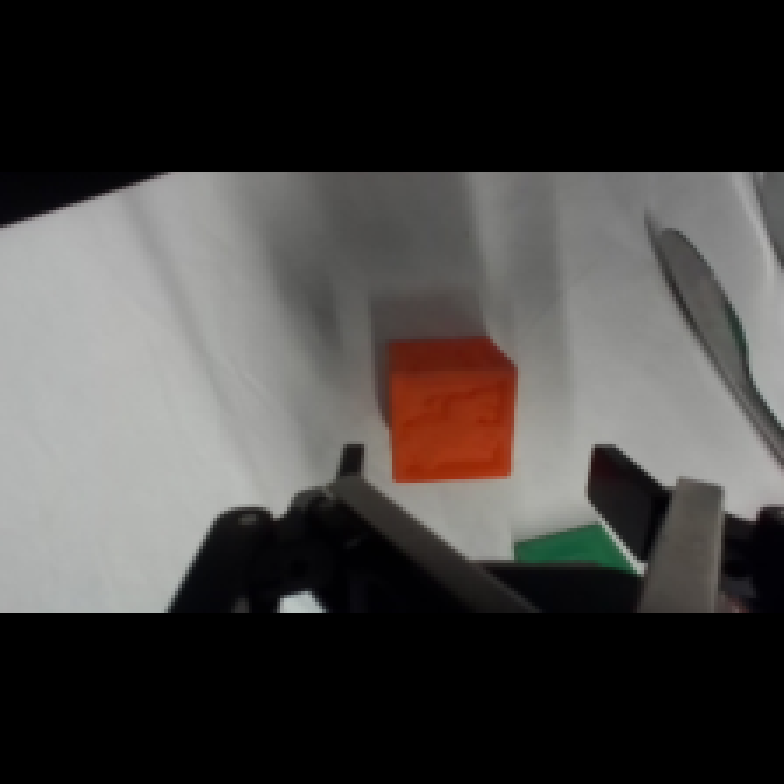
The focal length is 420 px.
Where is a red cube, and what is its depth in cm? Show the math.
Position in the image: (449, 407)
Edge pixels: (386, 407), (512, 407)
Apparent size = 512 - 386 = 126 px
Real size ≈ 5.6 cm
Depth = focal length · real size / apparent size = 420 · 5.6 / 126 = 18.7 cm
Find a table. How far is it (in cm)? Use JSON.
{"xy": [211, 351], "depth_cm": 22.6}
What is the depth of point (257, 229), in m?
0.207
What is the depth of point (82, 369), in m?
0.226
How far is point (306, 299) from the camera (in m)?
0.219
